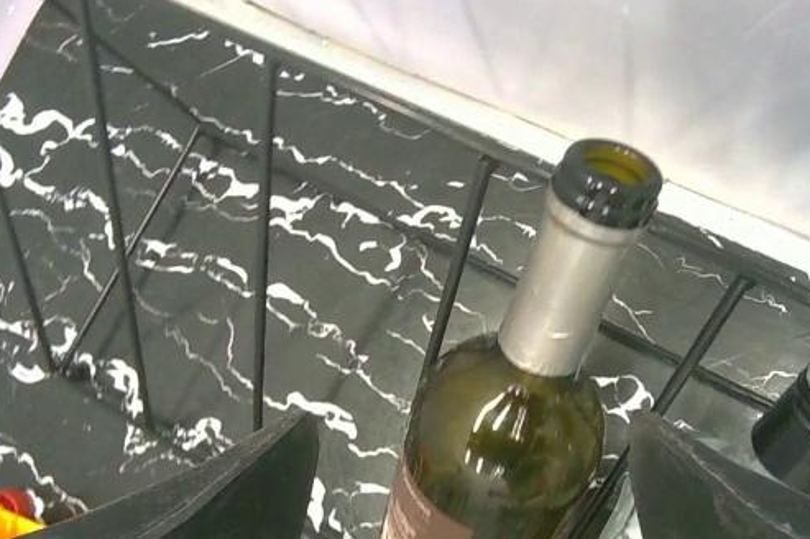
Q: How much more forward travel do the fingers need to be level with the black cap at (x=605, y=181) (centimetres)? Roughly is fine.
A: 5 cm.
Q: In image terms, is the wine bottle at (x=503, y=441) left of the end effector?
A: No.
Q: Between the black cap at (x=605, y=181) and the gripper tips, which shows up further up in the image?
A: The black cap at (x=605, y=181).
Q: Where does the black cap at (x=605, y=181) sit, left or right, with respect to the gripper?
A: Right.
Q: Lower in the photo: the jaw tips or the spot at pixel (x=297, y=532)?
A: The spot at pixel (x=297, y=532).
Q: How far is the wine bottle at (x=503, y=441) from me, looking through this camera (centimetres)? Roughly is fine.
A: 21 cm.
